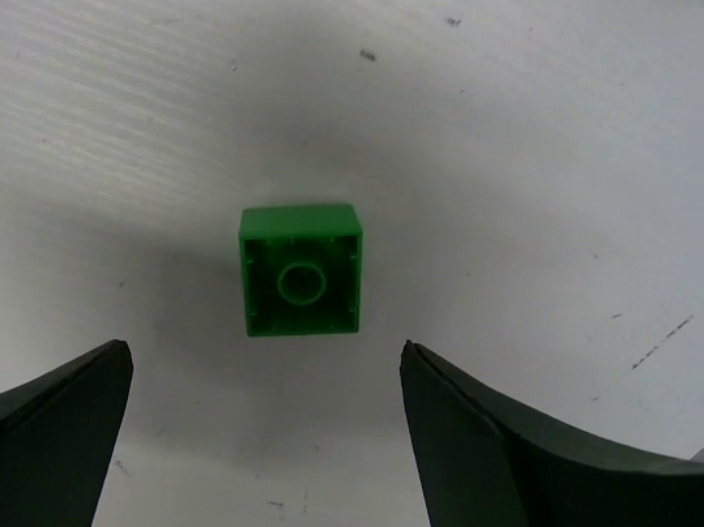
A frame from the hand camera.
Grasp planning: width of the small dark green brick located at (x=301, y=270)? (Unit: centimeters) 3.1 centimeters
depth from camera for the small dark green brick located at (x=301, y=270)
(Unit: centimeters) 14.0 centimeters
